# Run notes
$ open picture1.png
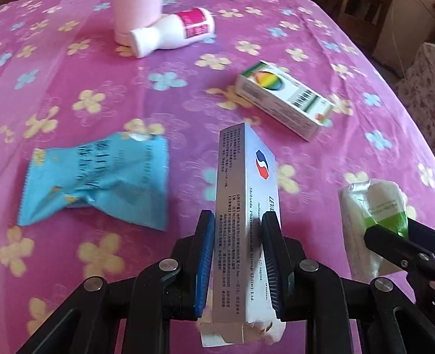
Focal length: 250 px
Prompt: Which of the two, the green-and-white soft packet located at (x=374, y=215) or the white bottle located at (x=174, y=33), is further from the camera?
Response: white bottle

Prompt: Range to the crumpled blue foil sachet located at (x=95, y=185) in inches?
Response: 6.3

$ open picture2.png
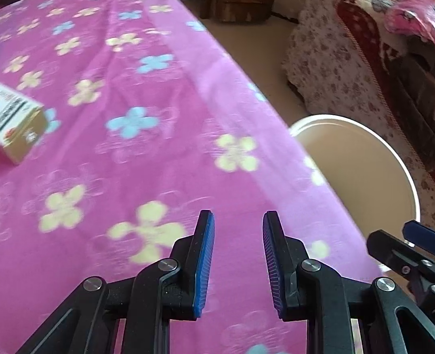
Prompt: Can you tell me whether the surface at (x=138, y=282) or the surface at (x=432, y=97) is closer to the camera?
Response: surface at (x=138, y=282)

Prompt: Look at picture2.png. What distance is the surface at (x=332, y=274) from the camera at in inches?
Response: 2.8

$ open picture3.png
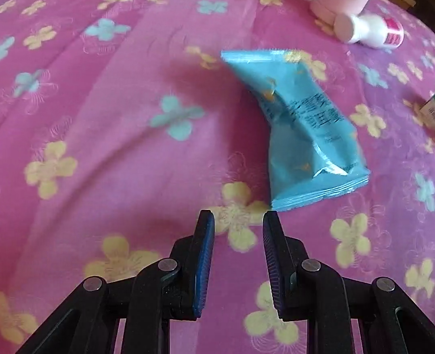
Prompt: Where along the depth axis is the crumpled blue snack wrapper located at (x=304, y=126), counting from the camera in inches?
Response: 5.6

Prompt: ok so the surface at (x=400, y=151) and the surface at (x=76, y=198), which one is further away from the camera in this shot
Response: surface at (x=400, y=151)

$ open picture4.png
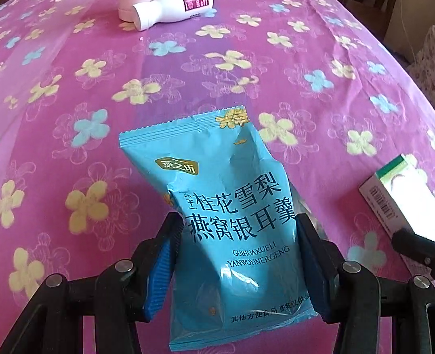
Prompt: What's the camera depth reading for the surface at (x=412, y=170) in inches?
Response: 6.5

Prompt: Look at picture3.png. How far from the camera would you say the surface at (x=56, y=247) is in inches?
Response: 4.8

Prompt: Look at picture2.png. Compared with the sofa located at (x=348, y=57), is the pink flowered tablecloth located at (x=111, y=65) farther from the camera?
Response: No.

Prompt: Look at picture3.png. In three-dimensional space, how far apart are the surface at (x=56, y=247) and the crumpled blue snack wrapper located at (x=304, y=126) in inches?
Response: 6.6

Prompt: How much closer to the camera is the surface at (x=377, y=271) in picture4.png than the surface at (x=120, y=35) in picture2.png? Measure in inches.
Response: 5.0

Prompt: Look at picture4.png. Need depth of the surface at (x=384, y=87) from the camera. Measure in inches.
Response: 10.7

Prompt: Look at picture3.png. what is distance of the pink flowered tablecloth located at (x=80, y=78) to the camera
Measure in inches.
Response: 6.7

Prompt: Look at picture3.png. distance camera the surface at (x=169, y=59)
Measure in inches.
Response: 7.5

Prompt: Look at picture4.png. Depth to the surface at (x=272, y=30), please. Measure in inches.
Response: 12.2

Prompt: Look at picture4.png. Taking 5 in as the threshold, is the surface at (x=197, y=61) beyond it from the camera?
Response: Yes.

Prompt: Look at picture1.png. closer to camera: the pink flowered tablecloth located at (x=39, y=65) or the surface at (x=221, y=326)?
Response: surface at (x=221, y=326)

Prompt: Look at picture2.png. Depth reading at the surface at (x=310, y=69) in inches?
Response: 31.4

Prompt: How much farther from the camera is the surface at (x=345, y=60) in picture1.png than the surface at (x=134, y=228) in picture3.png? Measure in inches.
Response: 9.6

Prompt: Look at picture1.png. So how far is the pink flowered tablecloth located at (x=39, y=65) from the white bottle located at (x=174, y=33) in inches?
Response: 8.0

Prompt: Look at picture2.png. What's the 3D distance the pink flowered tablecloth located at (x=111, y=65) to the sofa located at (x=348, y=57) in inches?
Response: 26.4

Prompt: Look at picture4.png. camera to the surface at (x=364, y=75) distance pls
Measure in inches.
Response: 10.9

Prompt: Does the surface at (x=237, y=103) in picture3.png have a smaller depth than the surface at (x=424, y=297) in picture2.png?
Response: No.

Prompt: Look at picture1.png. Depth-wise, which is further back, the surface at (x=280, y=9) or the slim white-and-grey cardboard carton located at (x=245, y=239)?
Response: surface at (x=280, y=9)

